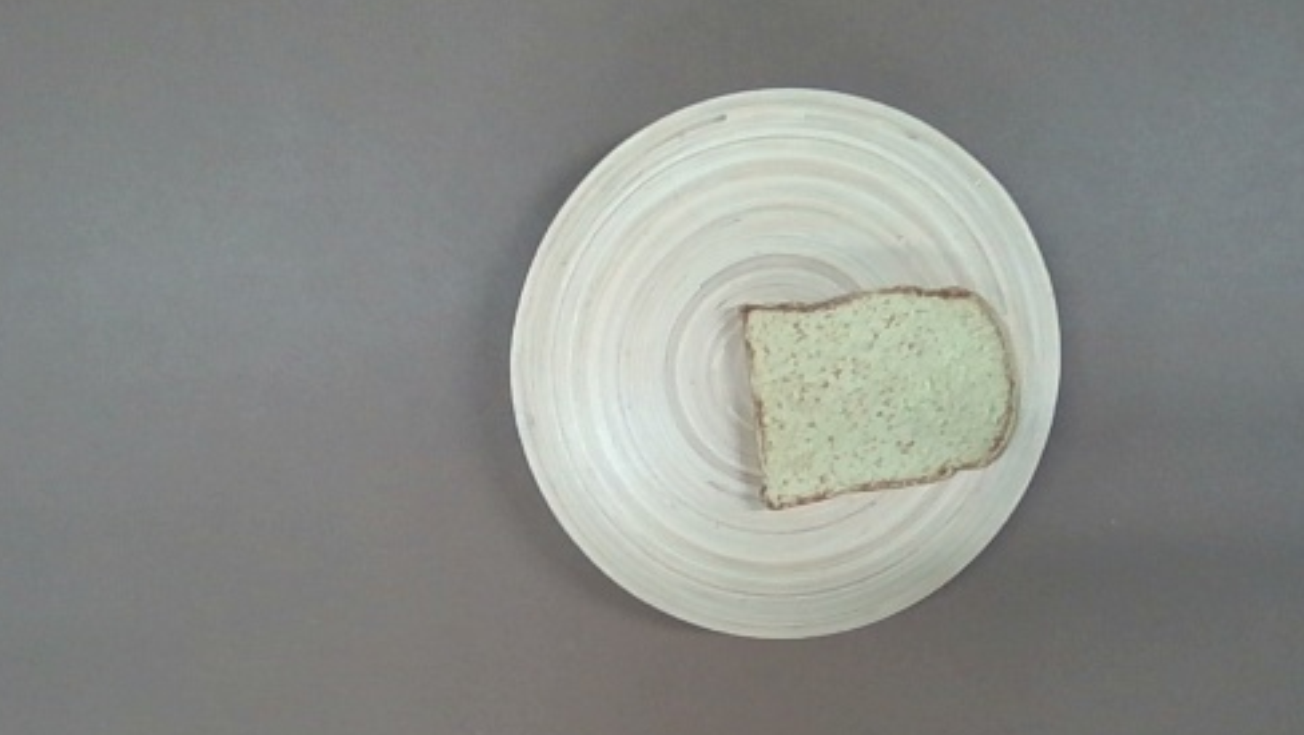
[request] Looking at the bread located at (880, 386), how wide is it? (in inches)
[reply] Probably around 5.6 inches.
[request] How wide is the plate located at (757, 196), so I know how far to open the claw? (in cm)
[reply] Just about 29.7 centimeters.
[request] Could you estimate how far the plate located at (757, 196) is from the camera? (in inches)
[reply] The camera is 22.6 inches from the plate located at (757, 196).
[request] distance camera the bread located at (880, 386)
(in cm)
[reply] Its depth is about 57.6 centimeters.
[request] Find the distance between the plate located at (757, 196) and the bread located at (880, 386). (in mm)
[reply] Just about 125 millimeters.
